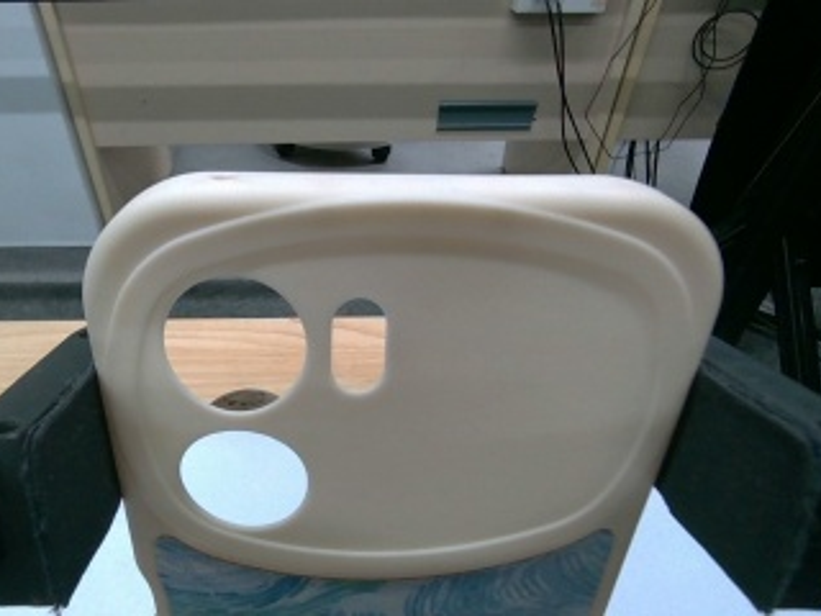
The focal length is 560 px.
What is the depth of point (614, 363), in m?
0.074
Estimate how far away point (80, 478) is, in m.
0.073
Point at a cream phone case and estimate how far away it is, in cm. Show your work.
Pixel: (404, 386)
Edge pixels: (103, 393), (686, 393)
Apparent span = 686 − 103 = 583 px
Real span ≈ 8.1 cm
Depth = focal length × real span / apparent span = 560 × 8.1 / 583 = 7.8 cm
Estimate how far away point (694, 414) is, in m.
0.078
